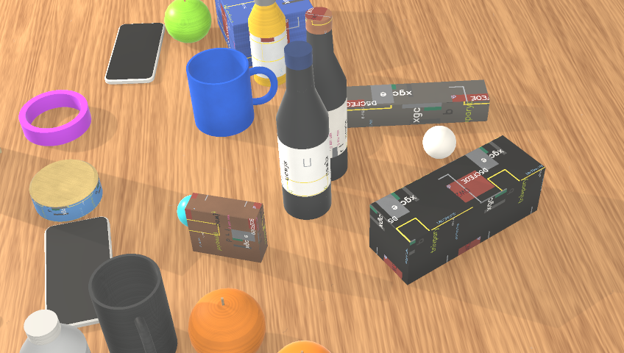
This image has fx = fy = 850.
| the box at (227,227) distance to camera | 38 inches |
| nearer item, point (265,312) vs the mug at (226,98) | Point (265,312) |
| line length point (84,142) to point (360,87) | 15 inches |
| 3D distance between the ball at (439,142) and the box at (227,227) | 12 inches |
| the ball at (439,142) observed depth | 43 inches |
